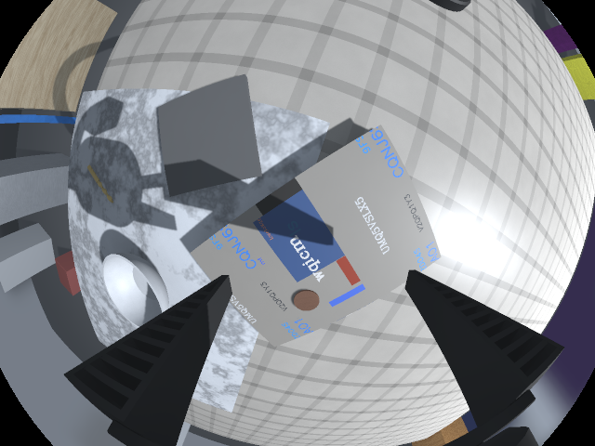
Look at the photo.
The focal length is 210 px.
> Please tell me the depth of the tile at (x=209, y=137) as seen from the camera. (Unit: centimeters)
About 13.8 cm
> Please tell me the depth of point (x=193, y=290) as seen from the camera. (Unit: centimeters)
About 18.3 cm
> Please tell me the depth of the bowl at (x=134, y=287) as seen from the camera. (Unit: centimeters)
About 18.2 cm
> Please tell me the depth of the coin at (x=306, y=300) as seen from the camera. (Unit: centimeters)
About 15.7 cm
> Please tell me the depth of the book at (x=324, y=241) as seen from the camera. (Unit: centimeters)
About 14.6 cm
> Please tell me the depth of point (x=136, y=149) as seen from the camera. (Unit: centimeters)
About 14.8 cm
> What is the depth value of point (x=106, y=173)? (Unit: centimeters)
About 15.5 cm
